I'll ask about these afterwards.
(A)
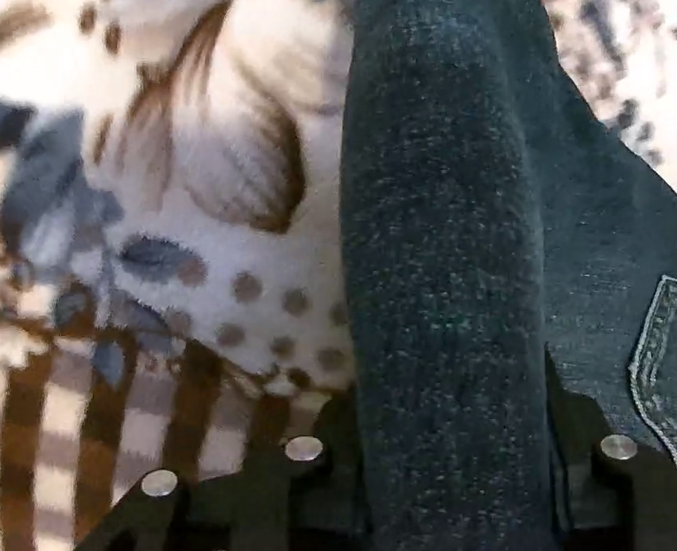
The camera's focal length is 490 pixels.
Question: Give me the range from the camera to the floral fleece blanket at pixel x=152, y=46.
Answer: 15.1 cm

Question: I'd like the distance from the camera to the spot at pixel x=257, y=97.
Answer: 16.9 cm

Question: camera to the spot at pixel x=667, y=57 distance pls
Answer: 27.5 cm

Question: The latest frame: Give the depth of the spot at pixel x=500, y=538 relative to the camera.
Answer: 7.0 cm

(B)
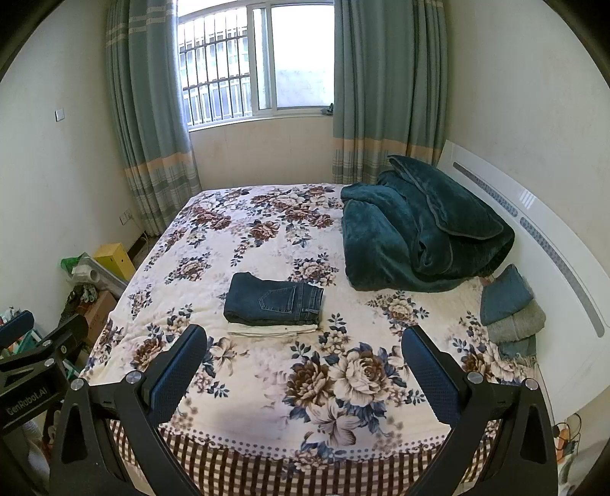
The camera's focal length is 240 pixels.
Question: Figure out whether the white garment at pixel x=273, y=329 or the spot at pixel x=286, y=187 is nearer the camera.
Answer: the white garment at pixel x=273, y=329

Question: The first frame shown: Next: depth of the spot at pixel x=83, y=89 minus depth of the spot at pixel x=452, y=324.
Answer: 5.7 cm

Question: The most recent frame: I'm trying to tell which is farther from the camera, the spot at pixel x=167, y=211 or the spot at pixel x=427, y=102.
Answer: the spot at pixel x=167, y=211

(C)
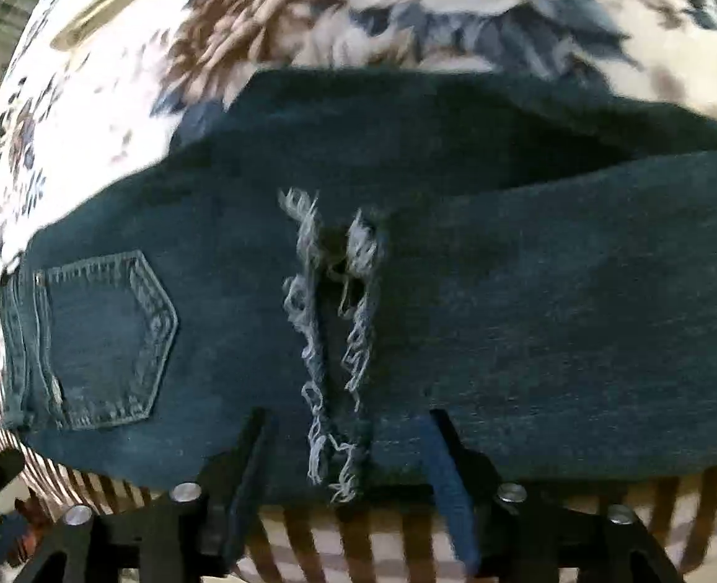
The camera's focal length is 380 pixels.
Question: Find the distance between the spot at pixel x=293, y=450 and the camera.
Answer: 14.9 cm

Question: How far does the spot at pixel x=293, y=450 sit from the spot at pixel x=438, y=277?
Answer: 9.4 cm

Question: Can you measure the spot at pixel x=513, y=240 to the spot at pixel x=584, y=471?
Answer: 9.4 cm

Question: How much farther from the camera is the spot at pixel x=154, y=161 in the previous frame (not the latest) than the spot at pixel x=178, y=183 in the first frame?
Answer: 133.0 cm

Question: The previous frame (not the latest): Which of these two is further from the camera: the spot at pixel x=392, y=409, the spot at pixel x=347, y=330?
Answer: the spot at pixel x=347, y=330

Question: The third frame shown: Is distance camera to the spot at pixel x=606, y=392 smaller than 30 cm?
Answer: yes

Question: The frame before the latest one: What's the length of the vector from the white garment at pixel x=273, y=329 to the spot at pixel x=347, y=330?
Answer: 24.2 cm

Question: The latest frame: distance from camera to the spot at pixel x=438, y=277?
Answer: 14.3 cm

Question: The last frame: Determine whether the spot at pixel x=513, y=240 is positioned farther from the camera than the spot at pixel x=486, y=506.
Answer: yes

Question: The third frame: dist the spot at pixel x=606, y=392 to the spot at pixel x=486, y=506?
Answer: 8.5 cm

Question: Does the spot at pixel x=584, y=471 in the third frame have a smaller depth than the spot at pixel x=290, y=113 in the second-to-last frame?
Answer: yes

